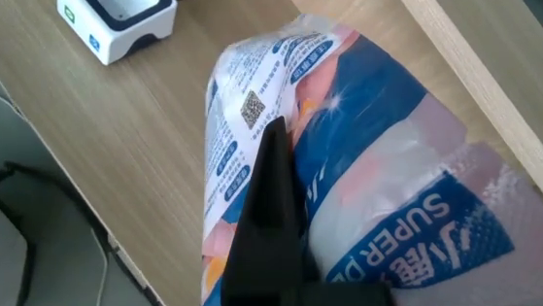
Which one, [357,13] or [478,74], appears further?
[357,13]

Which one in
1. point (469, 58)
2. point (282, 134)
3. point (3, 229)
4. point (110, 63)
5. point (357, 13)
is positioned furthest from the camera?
point (3, 229)

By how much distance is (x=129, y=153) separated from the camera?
0.37 m

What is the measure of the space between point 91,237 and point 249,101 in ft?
3.09

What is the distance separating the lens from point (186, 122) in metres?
0.41

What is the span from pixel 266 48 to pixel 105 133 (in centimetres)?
29.3

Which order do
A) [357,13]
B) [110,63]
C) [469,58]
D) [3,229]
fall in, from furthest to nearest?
[3,229] > [357,13] > [110,63] > [469,58]

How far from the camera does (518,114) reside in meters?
0.28

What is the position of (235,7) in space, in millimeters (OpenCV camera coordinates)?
(-60, -243, 523)

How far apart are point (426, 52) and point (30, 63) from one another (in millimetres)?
502

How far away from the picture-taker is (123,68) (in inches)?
15.57

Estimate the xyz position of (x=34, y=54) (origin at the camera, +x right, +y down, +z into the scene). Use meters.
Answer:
(-0.268, -0.111, 0.349)

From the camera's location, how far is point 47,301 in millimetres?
808

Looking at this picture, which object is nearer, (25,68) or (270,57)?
(270,57)

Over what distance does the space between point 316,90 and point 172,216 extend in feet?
1.03

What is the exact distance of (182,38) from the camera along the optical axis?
1.485 ft

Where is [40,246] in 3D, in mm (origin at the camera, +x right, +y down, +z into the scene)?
(-617, 249, 830)

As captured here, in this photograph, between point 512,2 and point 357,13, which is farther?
point 357,13

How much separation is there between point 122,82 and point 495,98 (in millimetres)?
399

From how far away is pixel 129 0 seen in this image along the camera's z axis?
0.37m

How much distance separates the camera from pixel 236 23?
1.680 feet

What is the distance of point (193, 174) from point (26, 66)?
8.63 inches

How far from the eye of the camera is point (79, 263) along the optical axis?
0.86 metres
